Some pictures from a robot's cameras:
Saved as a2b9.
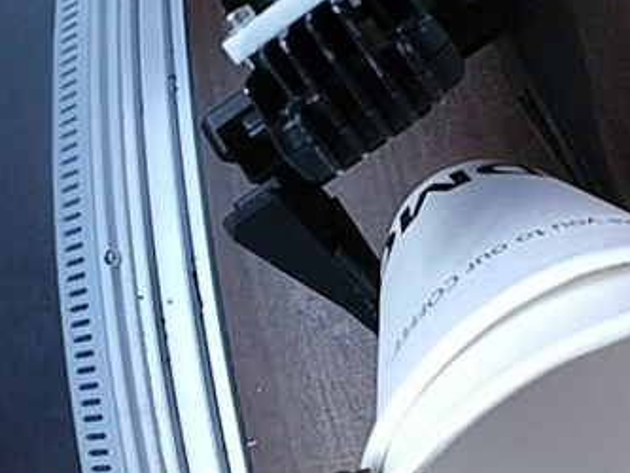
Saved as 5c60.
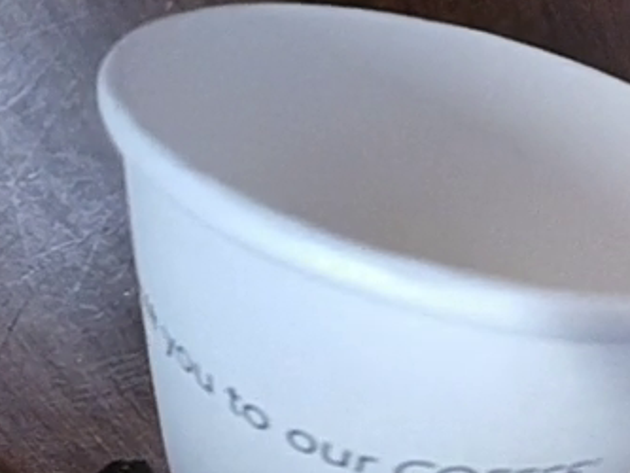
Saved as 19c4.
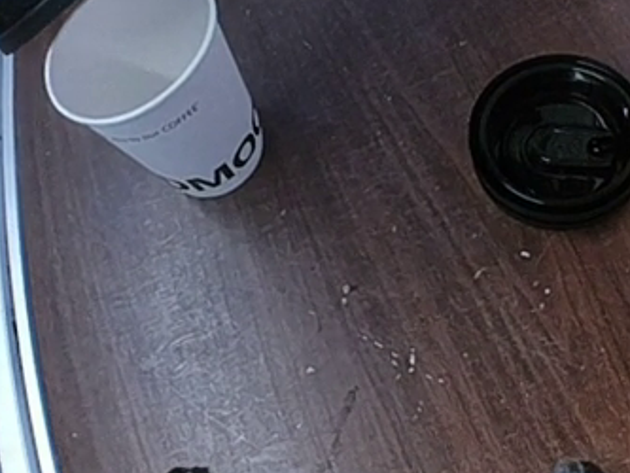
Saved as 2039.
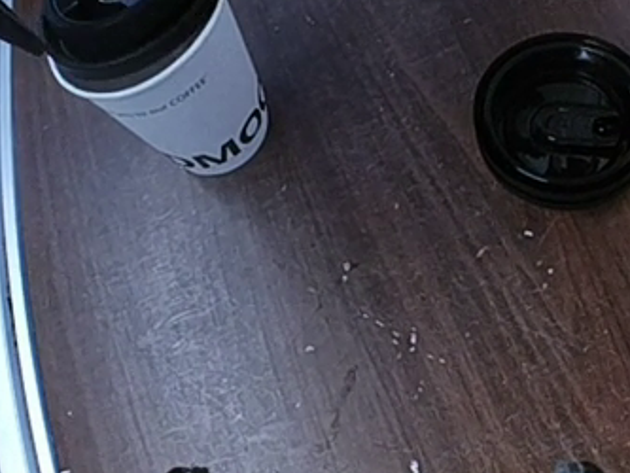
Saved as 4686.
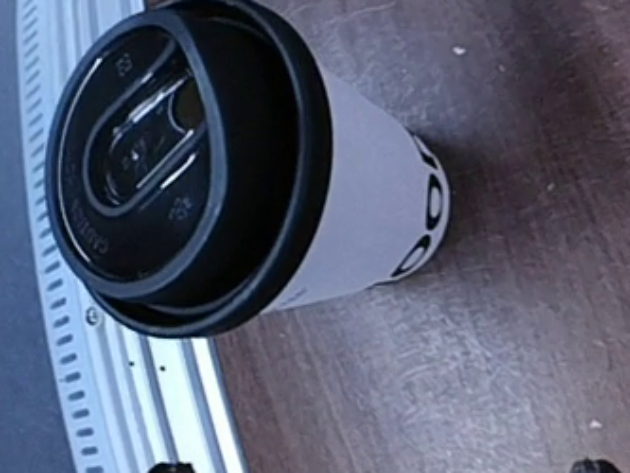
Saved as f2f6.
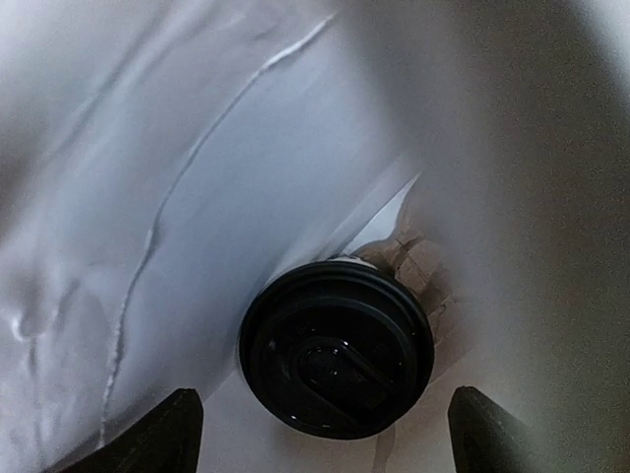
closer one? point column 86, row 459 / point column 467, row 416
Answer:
Point column 86, row 459.
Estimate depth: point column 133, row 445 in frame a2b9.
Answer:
394 millimetres.
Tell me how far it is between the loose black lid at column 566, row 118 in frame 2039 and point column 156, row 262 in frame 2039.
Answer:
227 millimetres.
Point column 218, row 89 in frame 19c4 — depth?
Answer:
281 millimetres.
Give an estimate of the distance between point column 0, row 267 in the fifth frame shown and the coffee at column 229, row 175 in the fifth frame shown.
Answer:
340 millimetres.
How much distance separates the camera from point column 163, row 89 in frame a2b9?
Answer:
438 millimetres.
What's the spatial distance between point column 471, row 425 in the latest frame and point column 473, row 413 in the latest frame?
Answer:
5 millimetres.
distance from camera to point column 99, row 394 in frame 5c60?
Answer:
148 millimetres.
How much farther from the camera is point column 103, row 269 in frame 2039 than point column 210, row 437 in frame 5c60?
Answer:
284 millimetres.
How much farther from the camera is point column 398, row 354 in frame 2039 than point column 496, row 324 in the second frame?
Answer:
253 millimetres.
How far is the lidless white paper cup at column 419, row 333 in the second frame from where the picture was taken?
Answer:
47 millimetres.
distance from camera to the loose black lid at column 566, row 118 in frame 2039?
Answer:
294 millimetres.
